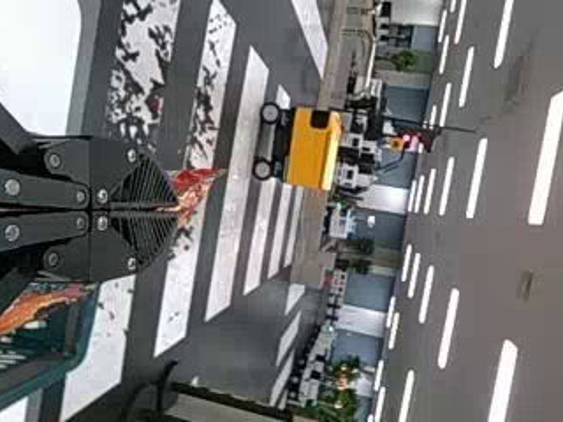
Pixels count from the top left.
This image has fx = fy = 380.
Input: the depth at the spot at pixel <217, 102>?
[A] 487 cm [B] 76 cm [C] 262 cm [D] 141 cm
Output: [C]
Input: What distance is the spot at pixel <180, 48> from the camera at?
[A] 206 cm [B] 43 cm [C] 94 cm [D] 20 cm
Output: [A]
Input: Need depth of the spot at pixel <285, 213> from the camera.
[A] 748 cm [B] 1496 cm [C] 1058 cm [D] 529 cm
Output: [D]
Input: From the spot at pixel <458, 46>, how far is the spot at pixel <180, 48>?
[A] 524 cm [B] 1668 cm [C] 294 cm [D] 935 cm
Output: [D]
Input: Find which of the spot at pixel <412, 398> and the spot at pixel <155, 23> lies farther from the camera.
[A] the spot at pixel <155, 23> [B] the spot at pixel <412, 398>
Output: [B]
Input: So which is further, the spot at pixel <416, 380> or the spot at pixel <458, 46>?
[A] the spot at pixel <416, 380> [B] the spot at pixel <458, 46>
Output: [B]
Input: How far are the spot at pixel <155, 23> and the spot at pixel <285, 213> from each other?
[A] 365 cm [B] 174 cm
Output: [A]
